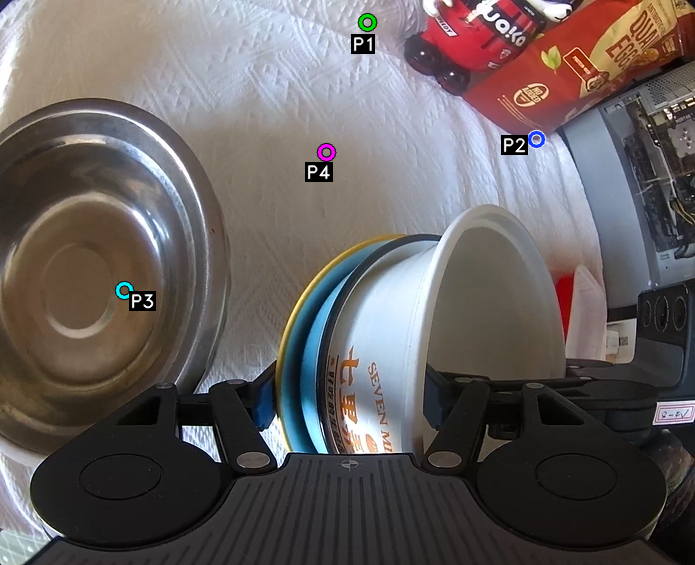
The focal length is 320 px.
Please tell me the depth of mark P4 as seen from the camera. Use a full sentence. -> From where the picture was taken, mark P4 is about 9.2 in away.
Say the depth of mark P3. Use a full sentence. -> In camera coordinates, mark P3 has a depth of 5.9 in.
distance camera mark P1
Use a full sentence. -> Looking through the camera, mark P1 is about 10.3 in away.
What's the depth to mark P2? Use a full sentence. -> Judging by eye, mark P2 is 15.8 in from the camera.
